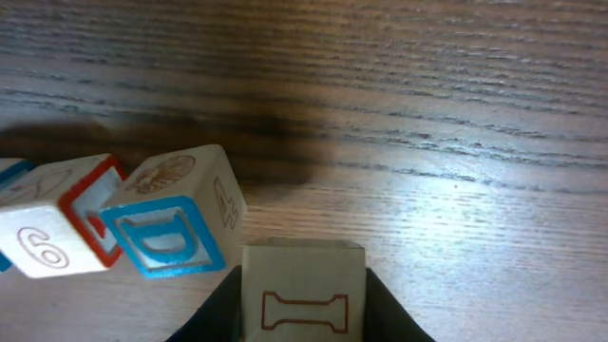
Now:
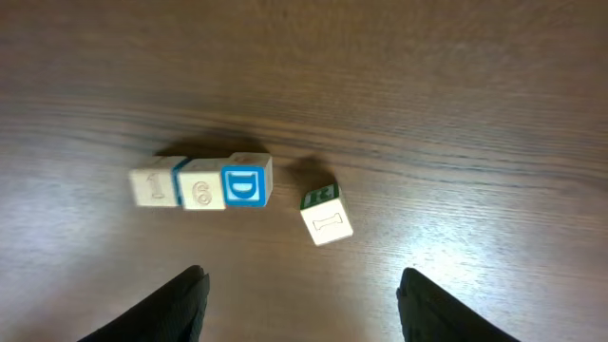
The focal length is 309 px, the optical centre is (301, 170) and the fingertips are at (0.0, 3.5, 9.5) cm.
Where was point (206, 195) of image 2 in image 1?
[54, 251]
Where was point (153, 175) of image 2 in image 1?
out of view
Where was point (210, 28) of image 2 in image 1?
out of view
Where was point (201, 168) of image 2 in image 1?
[23, 197]
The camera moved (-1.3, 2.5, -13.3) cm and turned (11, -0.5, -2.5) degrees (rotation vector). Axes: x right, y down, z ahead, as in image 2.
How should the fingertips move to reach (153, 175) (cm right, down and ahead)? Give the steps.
In image 1: out of view, so can't triangulate
Estimated depth ≈ 21.3 cm
Right of the camera = (x − centre x) × depth ÷ focal length = (153 − 301) × 21.3 ÷ 309 = -10.2 cm
Down from the camera = (y − centre y) × depth ÷ focal length = (175 − 170) × 21.3 ÷ 309 = 0.3 cm
Offset = (right, down, depth) − fingertips = (-10.2, 0.3, 21.3) − (0.0, 3.5, 9.5) = (-10.2, -3.2, 11.8) cm
If I closed now, would that point be between the fingertips? no
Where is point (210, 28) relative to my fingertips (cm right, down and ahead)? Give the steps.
In image 1: out of view, so can't triangulate
Estimated depth ≈ 20.5 cm
Right of the camera = (x − centre x) × depth ÷ focal length = (210 − 301) × 20.5 ÷ 309 = -6.0 cm
Down from the camera = (y − centre y) × depth ÷ focal length = (28 − 170) × 20.5 ÷ 309 = -9.4 cm
Offset = (right, down, depth) − fingertips = (-6.0, -9.4, 20.5) − (0.0, 3.5, 9.5) = (-6.0, -12.9, 11.0) cm
If I closed now, would that point be between the fingertips? no
